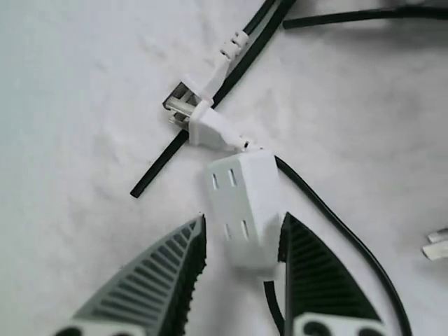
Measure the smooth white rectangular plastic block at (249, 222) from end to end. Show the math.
Real span ≈ 5.2 cm
Opposite edges: (238, 154), (257, 270)
Apparent span = √((257 - 238)² + (270 - 154)²) = 118 px
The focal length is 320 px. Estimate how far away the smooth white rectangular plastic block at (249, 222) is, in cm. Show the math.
Depth = focal length × real span / apparent span = 320 × 5.2 / 118 = 14.1 cm
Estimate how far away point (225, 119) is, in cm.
15.8
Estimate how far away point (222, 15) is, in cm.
16.7
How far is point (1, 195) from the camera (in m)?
0.222
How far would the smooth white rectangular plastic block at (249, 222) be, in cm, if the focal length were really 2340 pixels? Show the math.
Depth = focal length × real span / apparent span = 2340 × 5.2 / 118 = 103.1 cm
